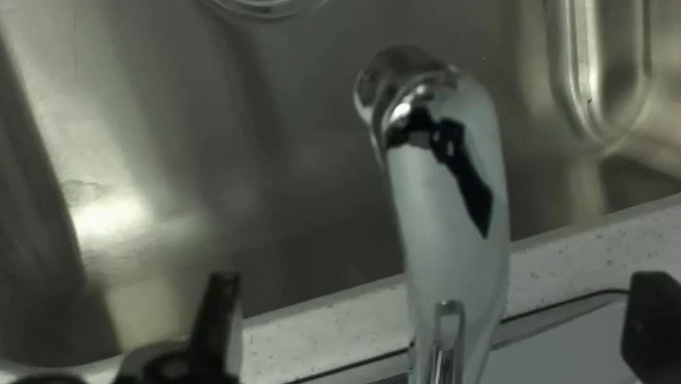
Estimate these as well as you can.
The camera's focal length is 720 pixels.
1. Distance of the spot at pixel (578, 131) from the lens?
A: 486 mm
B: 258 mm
A: 486 mm
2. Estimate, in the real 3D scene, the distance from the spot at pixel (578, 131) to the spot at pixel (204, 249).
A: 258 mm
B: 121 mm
A: 258 mm
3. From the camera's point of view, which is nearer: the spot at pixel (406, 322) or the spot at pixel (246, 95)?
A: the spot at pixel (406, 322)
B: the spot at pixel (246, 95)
A: the spot at pixel (406, 322)
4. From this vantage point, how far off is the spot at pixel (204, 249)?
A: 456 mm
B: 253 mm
A: 456 mm
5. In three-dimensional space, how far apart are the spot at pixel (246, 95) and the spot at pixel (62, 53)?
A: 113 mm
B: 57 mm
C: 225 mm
A: 113 mm
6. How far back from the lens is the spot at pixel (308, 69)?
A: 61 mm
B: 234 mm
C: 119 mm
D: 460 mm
D: 460 mm
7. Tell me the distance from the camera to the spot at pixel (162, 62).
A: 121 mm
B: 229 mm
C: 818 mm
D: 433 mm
D: 433 mm
